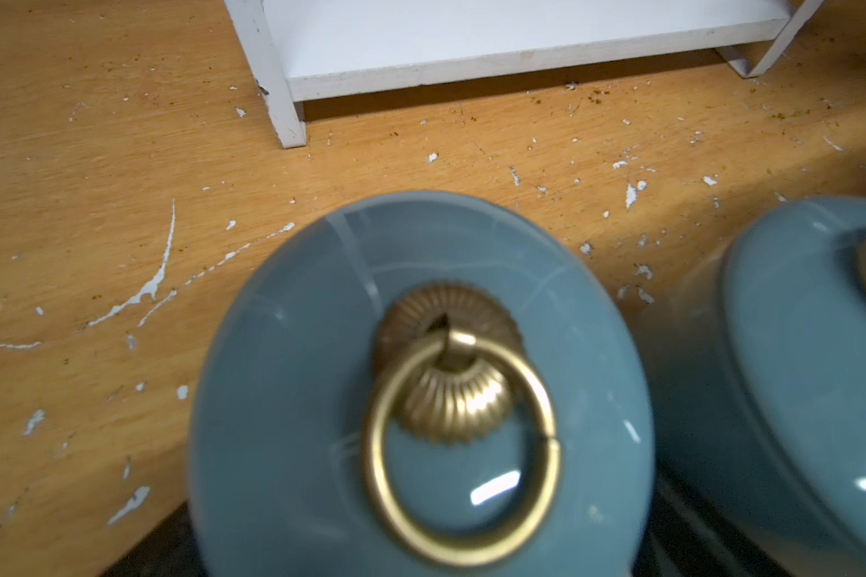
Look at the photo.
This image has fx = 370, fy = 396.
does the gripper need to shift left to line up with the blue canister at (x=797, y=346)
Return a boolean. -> false
